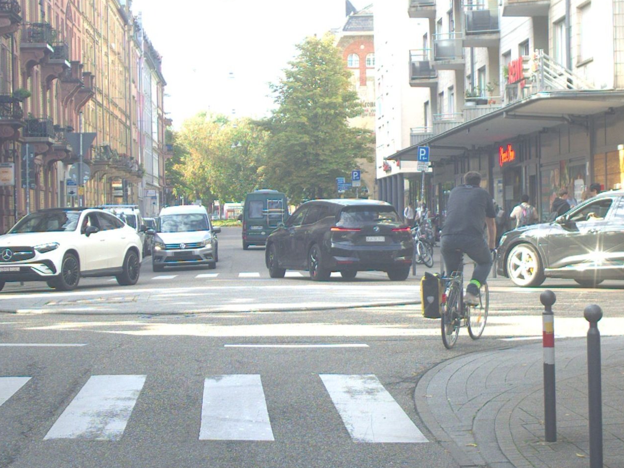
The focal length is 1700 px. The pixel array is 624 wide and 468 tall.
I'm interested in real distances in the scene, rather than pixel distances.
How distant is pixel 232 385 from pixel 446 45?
5497 cm

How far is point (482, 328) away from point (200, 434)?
6695mm

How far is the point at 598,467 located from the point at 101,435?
341cm

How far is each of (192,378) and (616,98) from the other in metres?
21.9

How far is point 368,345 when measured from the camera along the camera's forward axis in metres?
18.1

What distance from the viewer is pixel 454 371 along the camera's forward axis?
1545 cm

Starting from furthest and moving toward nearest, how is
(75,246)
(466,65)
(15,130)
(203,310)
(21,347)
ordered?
(466,65) > (15,130) > (75,246) > (203,310) > (21,347)

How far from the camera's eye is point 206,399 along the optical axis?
43.5ft

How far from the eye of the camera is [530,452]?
34.1 feet

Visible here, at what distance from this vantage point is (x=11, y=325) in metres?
21.3

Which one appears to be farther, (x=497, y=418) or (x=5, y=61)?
(x=5, y=61)

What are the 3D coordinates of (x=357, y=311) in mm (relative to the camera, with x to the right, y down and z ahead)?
(599, 1025, 22486)

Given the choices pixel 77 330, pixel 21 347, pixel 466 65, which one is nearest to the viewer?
pixel 21 347

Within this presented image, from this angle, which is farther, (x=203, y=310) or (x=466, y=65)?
(x=466, y=65)

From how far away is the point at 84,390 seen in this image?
549 inches

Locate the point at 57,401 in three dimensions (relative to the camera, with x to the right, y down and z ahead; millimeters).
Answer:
(-1972, 1290, 13105)

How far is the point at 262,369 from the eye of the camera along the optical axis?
15.6 metres

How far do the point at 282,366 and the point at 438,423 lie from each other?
3869 mm

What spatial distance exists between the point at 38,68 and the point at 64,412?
53447 millimetres

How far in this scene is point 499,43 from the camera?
5188 centimetres

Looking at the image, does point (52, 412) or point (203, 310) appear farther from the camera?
point (203, 310)

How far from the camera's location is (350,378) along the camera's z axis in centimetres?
1485

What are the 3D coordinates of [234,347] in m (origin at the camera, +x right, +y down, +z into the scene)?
(-0.80, 1.18, 17.70)
